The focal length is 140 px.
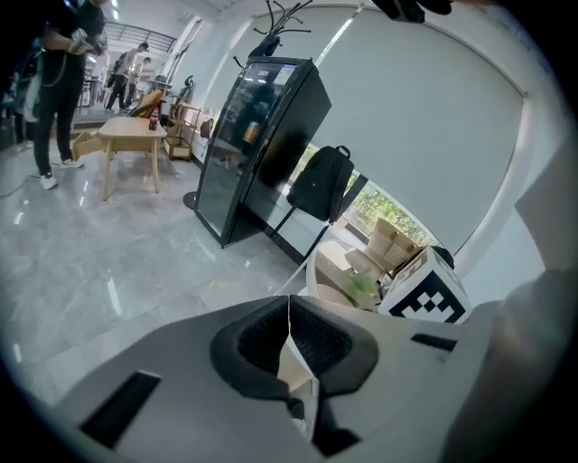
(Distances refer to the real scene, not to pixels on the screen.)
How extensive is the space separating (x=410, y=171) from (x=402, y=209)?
304 mm

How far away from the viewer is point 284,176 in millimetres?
894

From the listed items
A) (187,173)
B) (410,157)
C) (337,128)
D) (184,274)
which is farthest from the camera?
(187,173)

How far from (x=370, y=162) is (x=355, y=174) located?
0.151 metres

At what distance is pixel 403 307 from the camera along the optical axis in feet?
0.315

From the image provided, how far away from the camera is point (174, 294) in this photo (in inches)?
19.51

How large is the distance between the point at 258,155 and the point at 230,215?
13.99 inches

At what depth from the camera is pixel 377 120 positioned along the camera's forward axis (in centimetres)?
75.4

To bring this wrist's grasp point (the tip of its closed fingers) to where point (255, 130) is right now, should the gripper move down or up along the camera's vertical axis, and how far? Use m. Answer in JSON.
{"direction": "up", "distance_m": 0.494}

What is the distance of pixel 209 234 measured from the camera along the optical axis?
34.91 inches

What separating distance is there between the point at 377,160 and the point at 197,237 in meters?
1.372

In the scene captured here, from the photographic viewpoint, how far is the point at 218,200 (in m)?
0.756

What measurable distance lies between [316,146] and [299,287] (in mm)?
1111

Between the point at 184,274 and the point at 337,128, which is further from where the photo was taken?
the point at 337,128

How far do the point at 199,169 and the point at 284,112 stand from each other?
5.394 feet

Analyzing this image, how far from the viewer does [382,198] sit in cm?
101.4

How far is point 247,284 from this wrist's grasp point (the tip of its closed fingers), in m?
0.737

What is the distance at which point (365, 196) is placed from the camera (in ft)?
3.545

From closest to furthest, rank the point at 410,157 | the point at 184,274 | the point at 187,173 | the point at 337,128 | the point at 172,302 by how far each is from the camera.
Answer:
the point at 172,302
the point at 184,274
the point at 410,157
the point at 337,128
the point at 187,173

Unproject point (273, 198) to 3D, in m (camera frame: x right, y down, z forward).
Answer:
(-0.120, -0.214, 0.978)

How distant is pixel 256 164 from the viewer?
0.600 metres

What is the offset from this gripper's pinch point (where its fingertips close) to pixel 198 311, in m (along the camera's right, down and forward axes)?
(-0.426, 0.330, 0.391)

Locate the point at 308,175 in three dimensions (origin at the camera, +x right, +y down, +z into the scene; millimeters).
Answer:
(123, -341, 859)

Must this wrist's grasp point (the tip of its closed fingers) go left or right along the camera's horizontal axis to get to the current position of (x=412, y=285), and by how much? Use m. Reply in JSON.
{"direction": "right", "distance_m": 0.105}

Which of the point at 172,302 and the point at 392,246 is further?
the point at 392,246

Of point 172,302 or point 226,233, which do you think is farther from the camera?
point 226,233

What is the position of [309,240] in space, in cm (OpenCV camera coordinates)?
(14.6, 9.7, 100.2)
